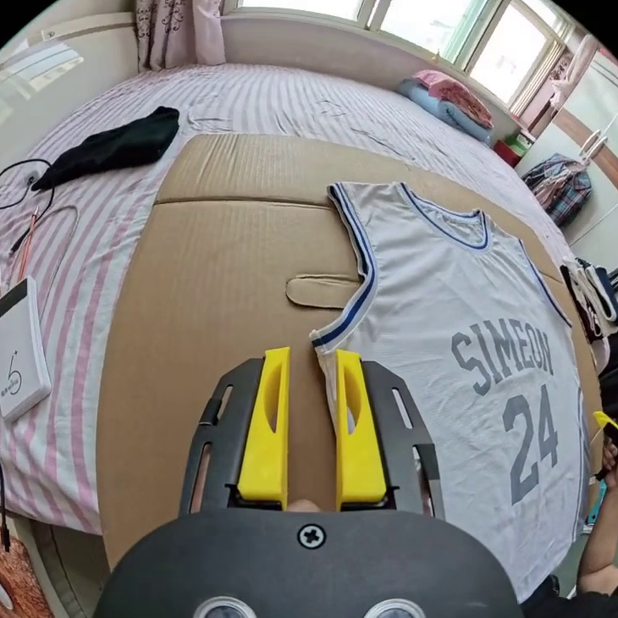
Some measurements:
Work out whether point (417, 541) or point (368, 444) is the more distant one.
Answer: point (368, 444)
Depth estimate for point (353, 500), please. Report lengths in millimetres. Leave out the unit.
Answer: 52
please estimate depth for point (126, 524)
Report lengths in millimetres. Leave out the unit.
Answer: 103
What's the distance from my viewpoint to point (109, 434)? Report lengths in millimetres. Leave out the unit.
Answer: 140
